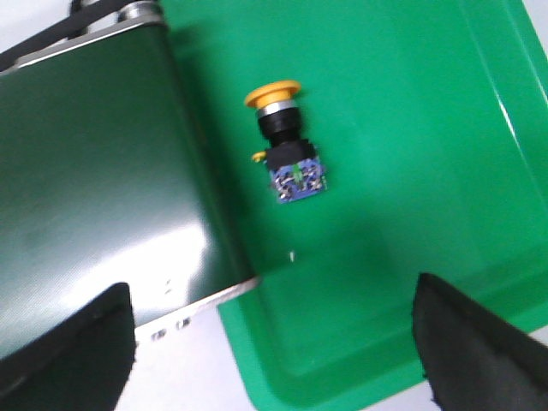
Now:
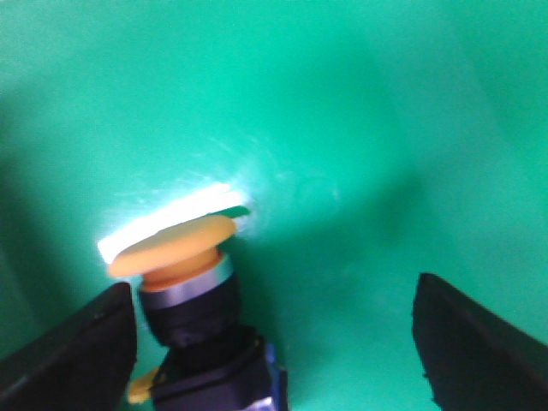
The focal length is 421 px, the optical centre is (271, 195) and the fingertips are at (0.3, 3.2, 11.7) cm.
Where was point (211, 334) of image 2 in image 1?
[288, 128]
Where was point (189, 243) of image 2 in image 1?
[278, 84]
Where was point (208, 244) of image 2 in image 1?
[286, 85]
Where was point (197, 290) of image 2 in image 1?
[281, 107]
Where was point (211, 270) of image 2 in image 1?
[287, 101]
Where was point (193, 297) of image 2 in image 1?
[279, 110]
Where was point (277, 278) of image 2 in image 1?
[318, 126]
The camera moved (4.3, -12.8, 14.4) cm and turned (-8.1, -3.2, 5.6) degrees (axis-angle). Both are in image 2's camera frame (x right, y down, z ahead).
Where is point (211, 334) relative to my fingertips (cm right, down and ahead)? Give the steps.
Same point in image 1: (288, 128)
Lens distortion: small
Without the rotation = (288, 128) rotated by (8.1, 3.2, -5.6) degrees = (303, 62)
Shift in y = 62 - 334 = -272 px
Pixels from centre = 62 - 195 = -133 px
Depth = (focal length × move down - pixels from centre × move ahead) / shift = (421 × (-12.8) - (-133) × 14.4) / (-272) = (-5388.8 - (-1915.2)) / (-272) = -3473.6 / (-272) = 12.8 cm
Right of the camera = (x - centre x) × depth / focal length = (211 - 271) × 12.8 / 421 = -1.8 cm
Down from the camera = (y - centre y) × depth / focal length = (334 - 195) × 12.8 / 421 = 4.2 cm
From the fingertips = (right, down, depth) - fingertips = (-1.8, 4.2, 12.8) - (0.3, 3.2, 11.7) = (-2.1, 1.0, 1.1) cm
Between the fingers? maybe
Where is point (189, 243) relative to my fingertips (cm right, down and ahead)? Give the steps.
Same point in image 1: (278, 84)
Lens distortion: small
Without the rotation = (278, 84) rotated by (8.1, 3.2, -5.6) degrees = (288, 16)
Shift in y = 16 - 243 = -227 px
Pixels from centre = 16 - 195 = -179 px
Depth = (focal length × move down - pixels from centre × move ahead) / shift = (421 × (-12.8) - (-179) × 14.4) / (-227) = (-5388.8 - (-2577.6)) / (-227) = -2811.2 / (-227) = 12.4 cm
Right of the camera = (x - centre x) × depth / focal length = (189 - 271) × 12.4 / 421 = -2.4 cm
Down from the camera = (y - centre y) × depth / focal length = (243 - 195) × 12.4 / 421 = 1.4 cm
From the fingertips = (right, down, depth) - fingertips = (-2.4, 1.4, 12.4) - (0.3, 3.2, 11.7) = (-2.7, -1.8, 0.7) cm
Between the fingers? maybe
